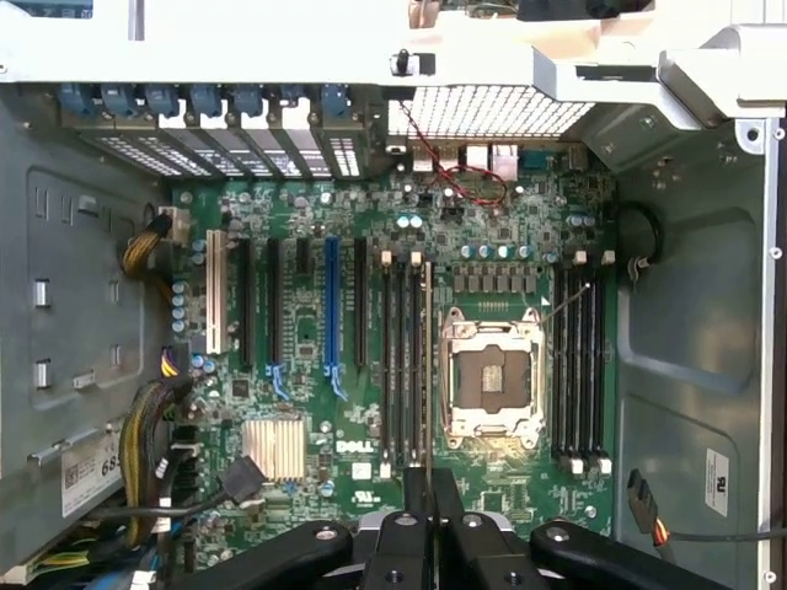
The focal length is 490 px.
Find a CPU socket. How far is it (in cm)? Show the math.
Pixel: (493, 371)
Opposite edges: (492, 322), (492, 435)
Apparent size = 435 − 322 = 113 px
Physical size ≈ 8.3 cm
Distance = focal length × physical size / apparent size = 490 × 8.3 / 113 = 36.0 cm
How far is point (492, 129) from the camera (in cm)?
30.1
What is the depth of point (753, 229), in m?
0.214
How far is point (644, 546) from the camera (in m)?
0.318
